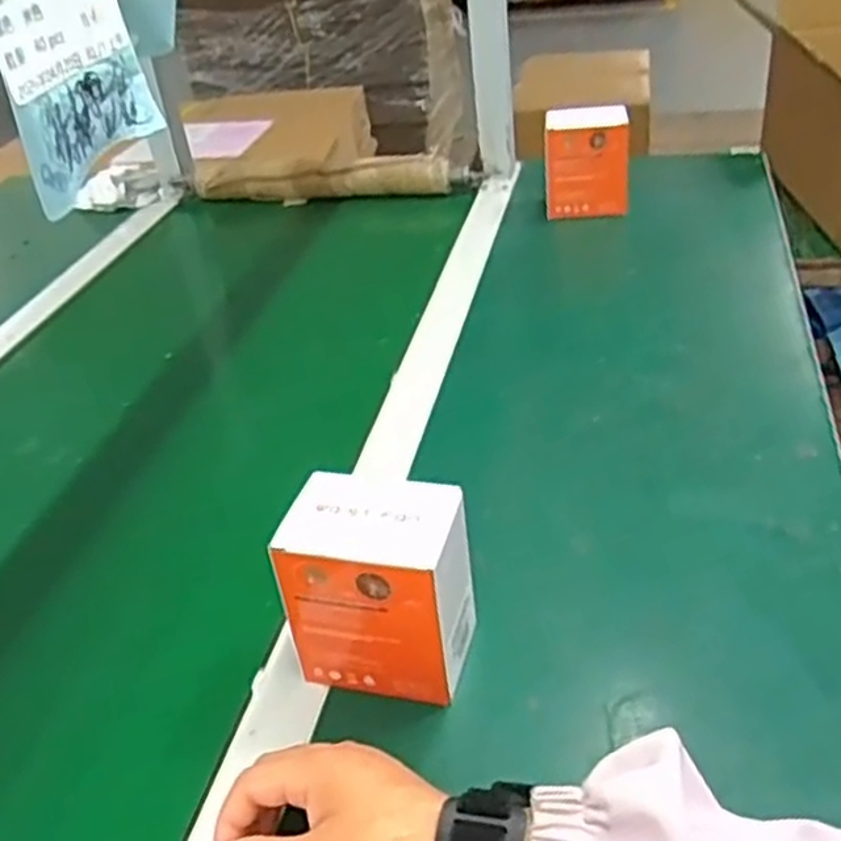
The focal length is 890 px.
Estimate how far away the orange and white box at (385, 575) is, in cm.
48.4
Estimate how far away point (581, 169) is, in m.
0.968
